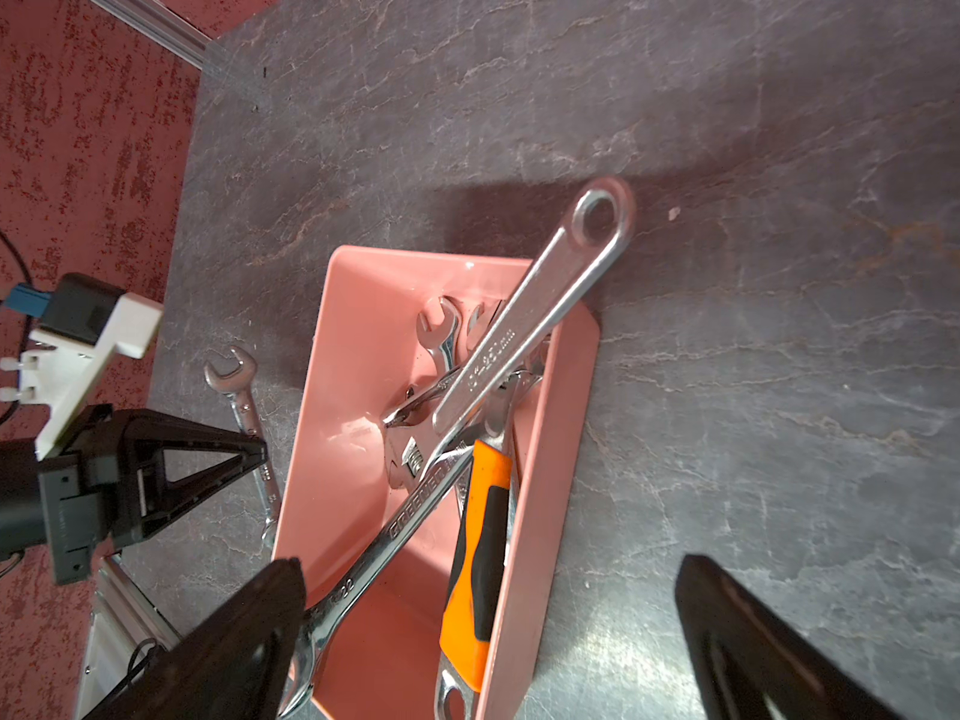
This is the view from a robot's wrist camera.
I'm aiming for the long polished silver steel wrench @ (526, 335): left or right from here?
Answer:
Right
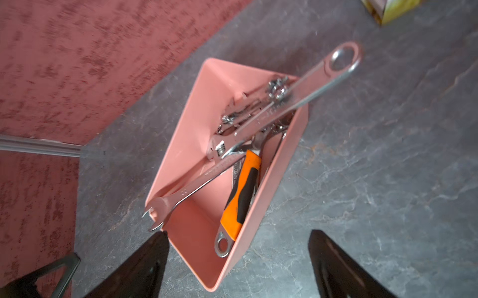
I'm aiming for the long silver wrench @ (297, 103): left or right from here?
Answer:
Right
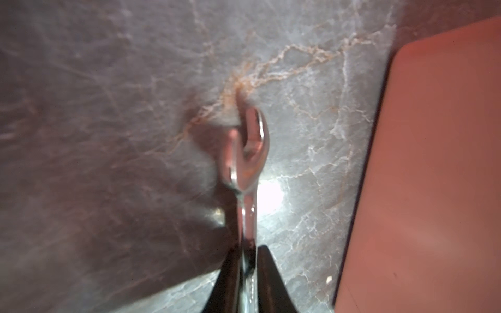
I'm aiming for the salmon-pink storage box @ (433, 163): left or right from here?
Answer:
Right
